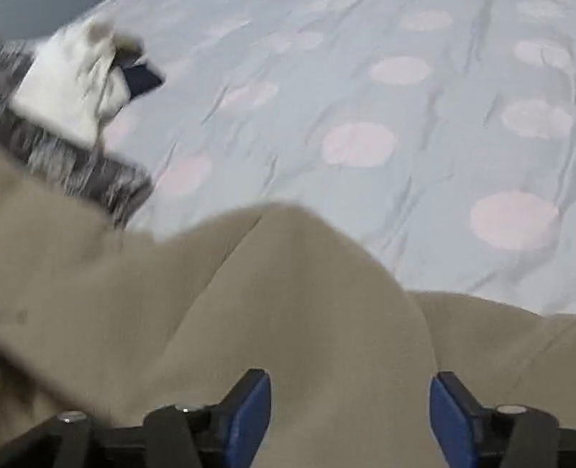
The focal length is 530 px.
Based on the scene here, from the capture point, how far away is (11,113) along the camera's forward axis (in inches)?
21.56

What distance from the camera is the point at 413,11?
0.73 m

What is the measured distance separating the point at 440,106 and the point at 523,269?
0.23 meters

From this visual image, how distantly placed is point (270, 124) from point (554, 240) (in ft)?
1.06

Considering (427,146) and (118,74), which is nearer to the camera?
(427,146)

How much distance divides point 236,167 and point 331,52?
245 mm

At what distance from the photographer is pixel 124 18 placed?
105.6 cm

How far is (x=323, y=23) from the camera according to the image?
752 mm

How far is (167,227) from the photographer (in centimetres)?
48.5

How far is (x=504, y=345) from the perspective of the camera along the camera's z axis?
0.29 meters

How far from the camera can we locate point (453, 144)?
48.2 cm

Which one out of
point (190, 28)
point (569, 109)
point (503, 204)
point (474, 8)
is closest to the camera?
point (503, 204)

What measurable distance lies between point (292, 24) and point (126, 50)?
0.28 metres

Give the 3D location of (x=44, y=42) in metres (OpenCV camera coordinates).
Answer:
(-0.337, -0.259, 0.647)

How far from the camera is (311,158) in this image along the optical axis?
511mm

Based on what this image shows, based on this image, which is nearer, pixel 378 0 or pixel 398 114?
pixel 398 114

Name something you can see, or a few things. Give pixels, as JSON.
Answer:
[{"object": "beige garment", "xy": [305, 318]}]

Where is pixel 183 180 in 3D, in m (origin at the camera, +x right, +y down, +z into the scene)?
(-0.106, -0.054, 0.535)
